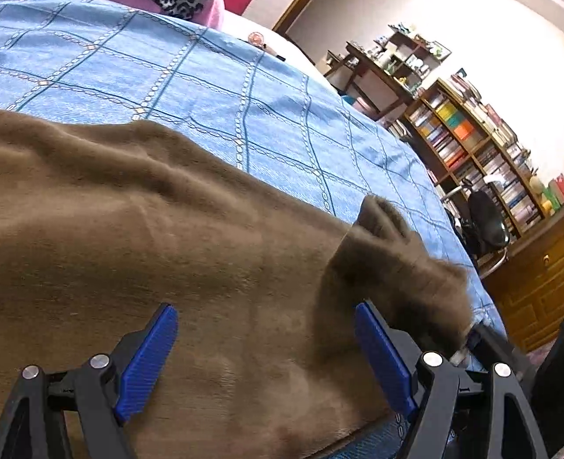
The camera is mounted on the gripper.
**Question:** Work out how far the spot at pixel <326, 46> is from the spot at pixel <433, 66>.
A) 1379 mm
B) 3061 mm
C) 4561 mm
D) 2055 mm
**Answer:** D

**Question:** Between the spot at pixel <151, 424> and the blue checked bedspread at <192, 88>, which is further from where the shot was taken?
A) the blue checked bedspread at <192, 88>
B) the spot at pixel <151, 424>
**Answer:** A

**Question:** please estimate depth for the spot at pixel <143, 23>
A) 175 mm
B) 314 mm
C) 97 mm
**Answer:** B

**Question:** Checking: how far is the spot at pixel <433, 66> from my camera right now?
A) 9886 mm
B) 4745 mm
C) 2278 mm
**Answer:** C

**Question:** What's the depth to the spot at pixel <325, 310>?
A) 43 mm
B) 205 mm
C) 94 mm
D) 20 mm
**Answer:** B

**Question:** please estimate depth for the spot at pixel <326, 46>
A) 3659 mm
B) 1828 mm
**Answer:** A

